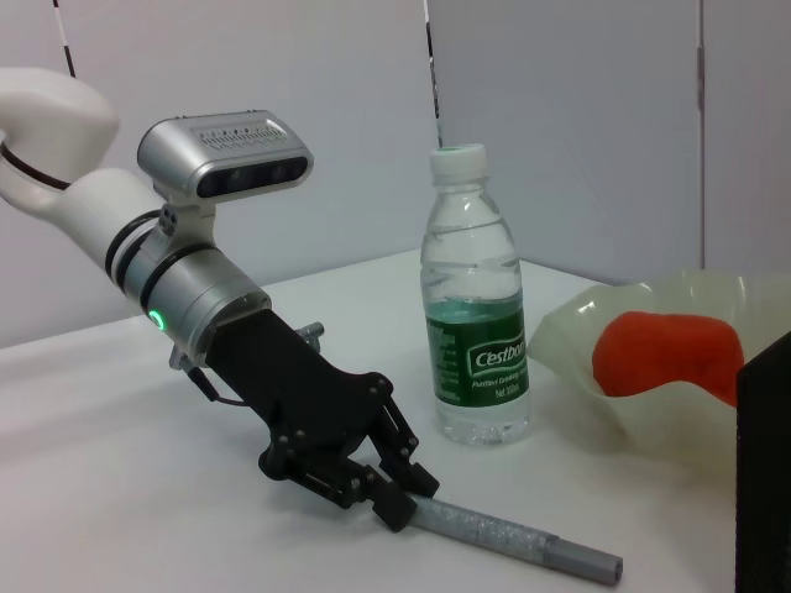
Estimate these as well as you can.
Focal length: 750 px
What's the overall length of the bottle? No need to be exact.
About 17 centimeters.
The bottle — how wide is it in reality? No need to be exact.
Around 6 centimeters, I'd say.
